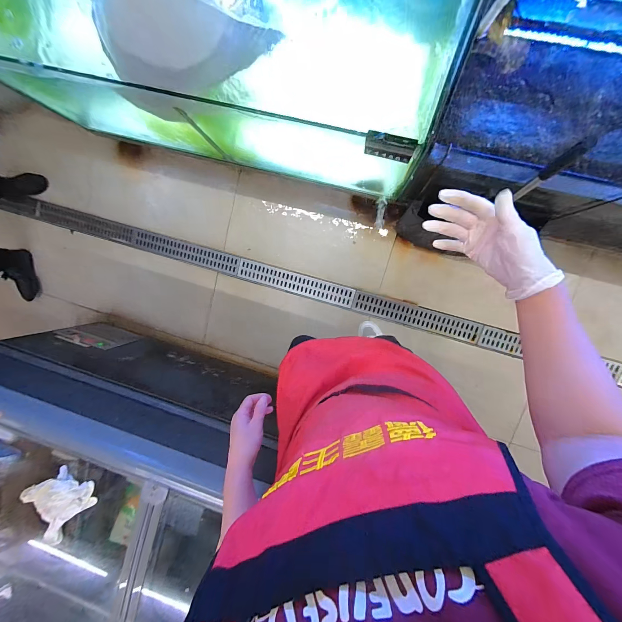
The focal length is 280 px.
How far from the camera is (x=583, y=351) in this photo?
1.097 feet

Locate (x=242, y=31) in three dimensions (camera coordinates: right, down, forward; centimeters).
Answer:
(-15.7, -64.2, 64.3)

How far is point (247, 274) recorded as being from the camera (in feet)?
4.613

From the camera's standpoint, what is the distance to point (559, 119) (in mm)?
703

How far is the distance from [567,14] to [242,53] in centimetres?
76.5

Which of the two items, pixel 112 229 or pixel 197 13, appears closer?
pixel 197 13

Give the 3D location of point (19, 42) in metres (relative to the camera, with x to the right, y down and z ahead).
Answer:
(-0.826, -0.760, 0.793)

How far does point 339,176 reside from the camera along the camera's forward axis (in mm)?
1098

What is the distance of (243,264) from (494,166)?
1.071 meters

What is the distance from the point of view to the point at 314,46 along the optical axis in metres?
0.687

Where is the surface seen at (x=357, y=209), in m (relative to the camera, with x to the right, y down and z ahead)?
(0.209, -0.462, 1.271)

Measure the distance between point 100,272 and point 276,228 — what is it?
3.567ft

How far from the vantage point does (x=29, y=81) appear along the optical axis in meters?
0.898

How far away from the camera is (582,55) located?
672mm

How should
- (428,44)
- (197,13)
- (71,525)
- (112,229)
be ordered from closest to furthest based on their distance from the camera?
(197,13) < (428,44) < (71,525) < (112,229)

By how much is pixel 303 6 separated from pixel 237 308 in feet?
3.776

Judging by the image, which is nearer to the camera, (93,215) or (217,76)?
(217,76)

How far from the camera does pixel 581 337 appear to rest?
0.338m

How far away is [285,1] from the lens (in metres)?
0.662

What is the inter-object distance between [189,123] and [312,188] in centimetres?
56.3

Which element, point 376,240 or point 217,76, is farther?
point 376,240

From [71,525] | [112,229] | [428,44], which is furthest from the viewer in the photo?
[112,229]

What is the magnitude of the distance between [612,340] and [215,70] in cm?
174.2
